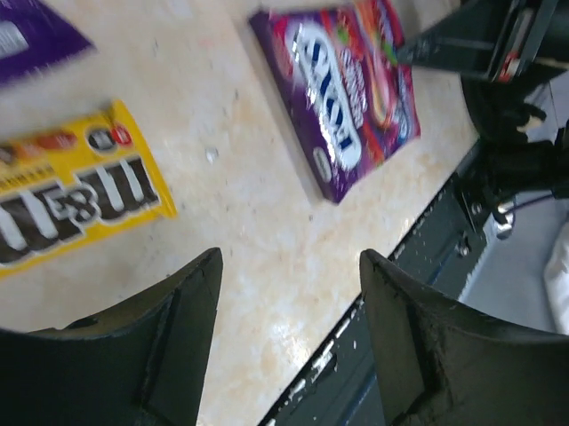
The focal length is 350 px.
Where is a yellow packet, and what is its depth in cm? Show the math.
Position in the image: (82, 182)
Edges: (48, 130), (87, 242)
Size in the image = sqrt((87 - 48)^2 + (242 - 130)^2) = 119 px
True size: about 5.0 cm
Distance from the camera = focal length * true size / size in the image = 350 * 5.0 / 119 = 14.7 cm
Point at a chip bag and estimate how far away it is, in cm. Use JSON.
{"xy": [347, 90], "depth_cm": 24.5}
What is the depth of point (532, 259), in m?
0.56
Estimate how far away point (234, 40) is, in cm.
21.9
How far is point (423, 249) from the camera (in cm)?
35.5
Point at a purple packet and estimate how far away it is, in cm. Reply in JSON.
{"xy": [36, 37], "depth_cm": 14.6}
